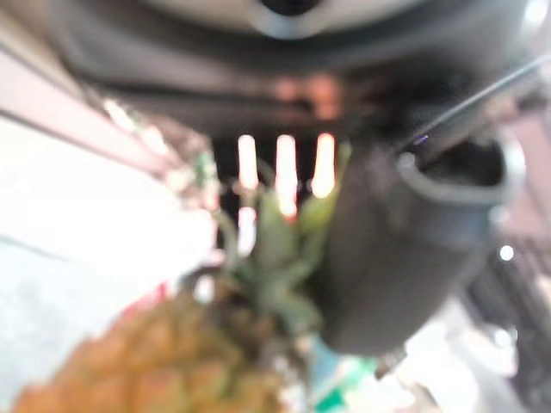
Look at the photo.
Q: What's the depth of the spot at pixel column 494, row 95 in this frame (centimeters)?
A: 4.8
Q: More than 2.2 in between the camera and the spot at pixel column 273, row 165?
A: yes
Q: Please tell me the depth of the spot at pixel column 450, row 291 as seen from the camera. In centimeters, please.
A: 6.0
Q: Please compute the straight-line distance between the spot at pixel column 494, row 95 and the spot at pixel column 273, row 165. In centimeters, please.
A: 7.3
